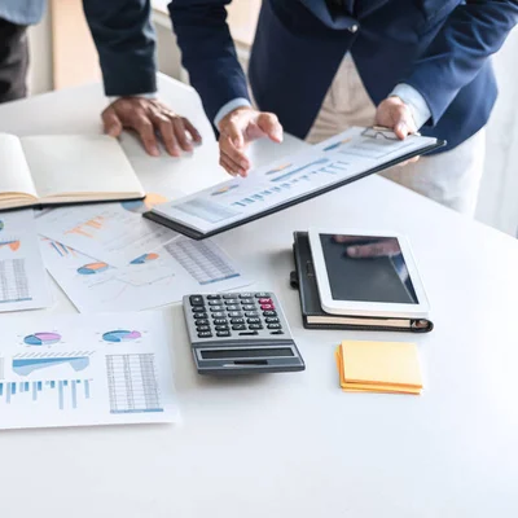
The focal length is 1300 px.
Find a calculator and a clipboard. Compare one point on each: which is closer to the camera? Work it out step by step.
Calculator: at (240, 334), depth ≈ 129.7 cm
Clipboard: at (303, 197), depth ≈ 145.3 cm
Depths: 129.7 < 145.3
Answer: calculator
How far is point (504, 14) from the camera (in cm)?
160.8
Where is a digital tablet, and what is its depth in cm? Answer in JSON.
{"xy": [367, 273], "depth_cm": 138.7}
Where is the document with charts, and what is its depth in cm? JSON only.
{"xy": [31, 377], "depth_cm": 127.5}
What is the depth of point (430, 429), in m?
1.22
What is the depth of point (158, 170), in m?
1.68
